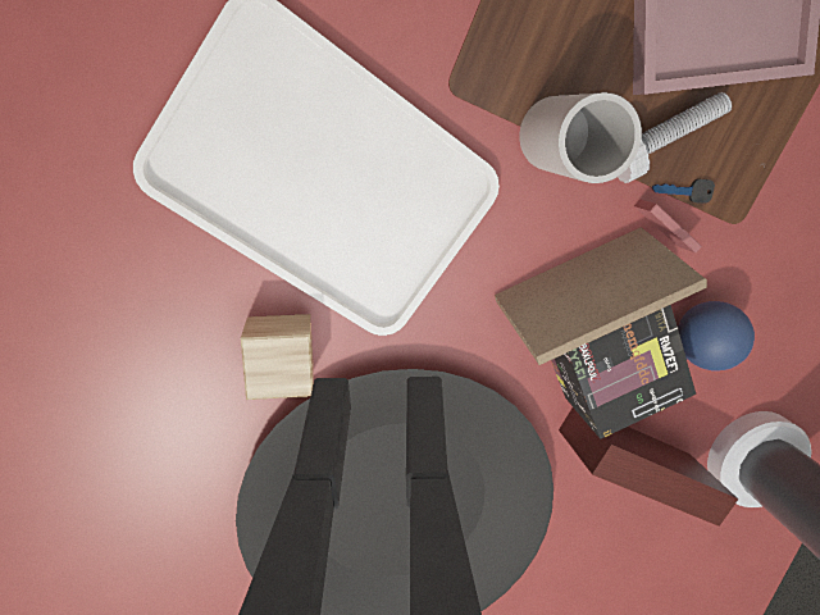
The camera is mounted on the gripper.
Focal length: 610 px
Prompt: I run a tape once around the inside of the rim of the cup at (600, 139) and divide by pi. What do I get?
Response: 1.8 inches

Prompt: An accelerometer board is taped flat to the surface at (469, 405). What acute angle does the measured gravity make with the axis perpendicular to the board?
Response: 19 degrees

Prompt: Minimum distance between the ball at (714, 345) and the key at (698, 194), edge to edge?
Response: 3.1 inches

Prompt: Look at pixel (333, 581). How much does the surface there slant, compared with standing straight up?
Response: 73 degrees

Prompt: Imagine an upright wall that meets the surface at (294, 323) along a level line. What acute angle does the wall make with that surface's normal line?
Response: 90 degrees

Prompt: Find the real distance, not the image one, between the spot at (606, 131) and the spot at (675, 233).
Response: 4.1 inches

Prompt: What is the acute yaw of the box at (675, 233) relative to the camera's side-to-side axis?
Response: 38 degrees

